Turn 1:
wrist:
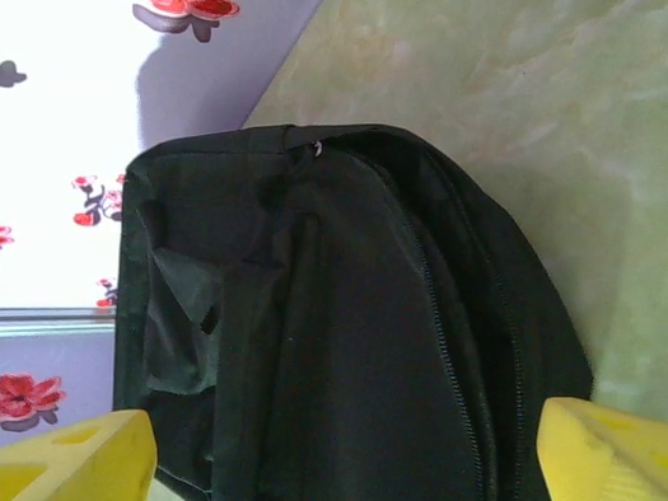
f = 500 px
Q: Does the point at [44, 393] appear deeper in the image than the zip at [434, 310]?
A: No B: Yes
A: B
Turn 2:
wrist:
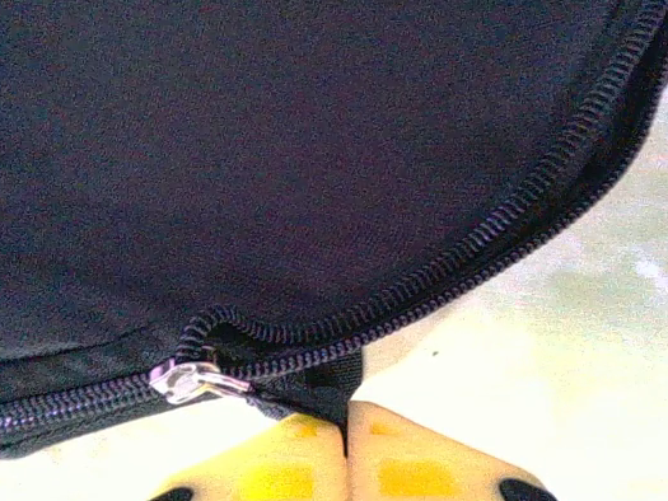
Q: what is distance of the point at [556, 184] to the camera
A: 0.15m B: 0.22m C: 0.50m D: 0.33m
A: A
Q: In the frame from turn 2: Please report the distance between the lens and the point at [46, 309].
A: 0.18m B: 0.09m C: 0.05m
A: A
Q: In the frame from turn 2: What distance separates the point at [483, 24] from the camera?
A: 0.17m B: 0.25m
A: A
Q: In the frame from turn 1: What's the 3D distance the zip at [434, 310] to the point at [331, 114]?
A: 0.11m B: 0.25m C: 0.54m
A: B
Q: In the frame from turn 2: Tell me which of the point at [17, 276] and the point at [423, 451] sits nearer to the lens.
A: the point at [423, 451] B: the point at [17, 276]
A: A
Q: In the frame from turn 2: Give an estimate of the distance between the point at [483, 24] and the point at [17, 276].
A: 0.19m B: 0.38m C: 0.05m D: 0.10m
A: A
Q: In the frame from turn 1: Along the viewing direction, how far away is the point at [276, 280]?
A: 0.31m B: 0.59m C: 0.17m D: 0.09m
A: A
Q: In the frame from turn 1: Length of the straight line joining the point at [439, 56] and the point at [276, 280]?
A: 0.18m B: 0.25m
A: A
